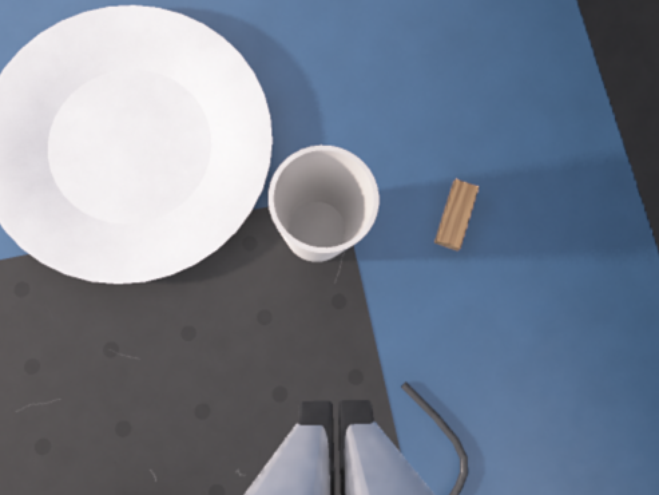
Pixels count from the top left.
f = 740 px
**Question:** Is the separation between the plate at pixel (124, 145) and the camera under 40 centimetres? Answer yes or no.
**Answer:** No.

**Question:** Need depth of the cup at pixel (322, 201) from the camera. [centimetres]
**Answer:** 53.2

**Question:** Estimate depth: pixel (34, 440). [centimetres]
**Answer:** 49.7

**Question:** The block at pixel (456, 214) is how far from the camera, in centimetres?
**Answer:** 53.2

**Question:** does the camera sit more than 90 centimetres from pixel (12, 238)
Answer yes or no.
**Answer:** No.

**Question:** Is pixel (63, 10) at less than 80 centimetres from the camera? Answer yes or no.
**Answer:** Yes.

